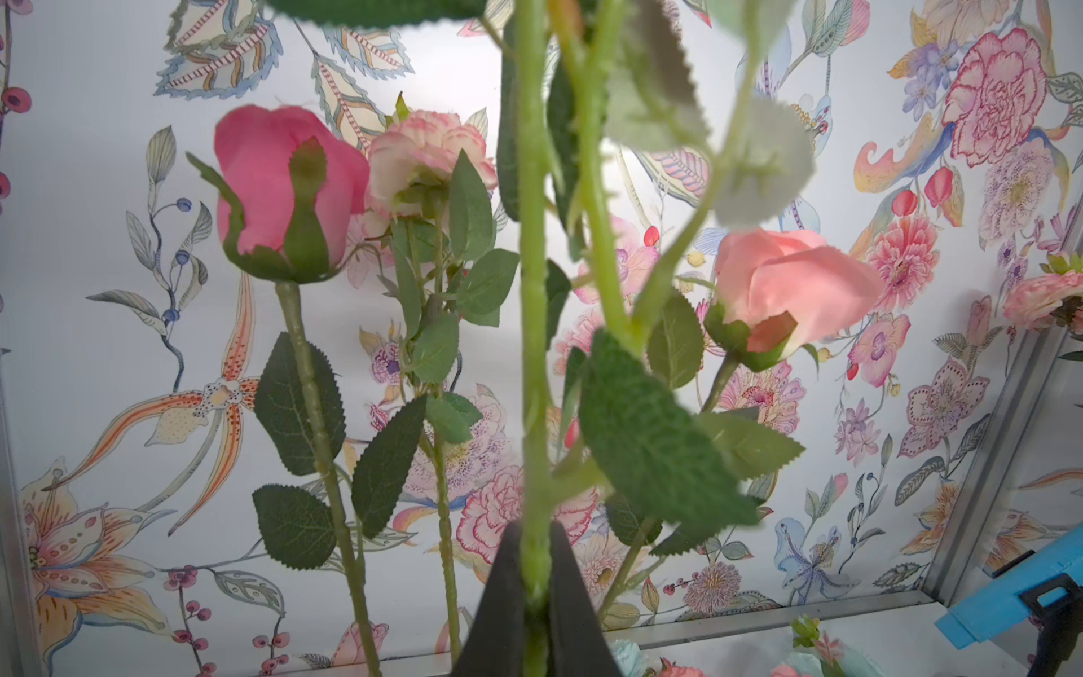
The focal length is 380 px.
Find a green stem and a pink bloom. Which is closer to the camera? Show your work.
Green stem: pixel (317, 421), depth ≈ 14.9 cm
Pink bloom: pixel (904, 257), depth ≈ 48.6 cm
Depths: 14.9 < 48.6
Closer to the camera: green stem
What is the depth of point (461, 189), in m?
0.197
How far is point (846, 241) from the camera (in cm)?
45.6
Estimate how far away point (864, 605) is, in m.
0.599
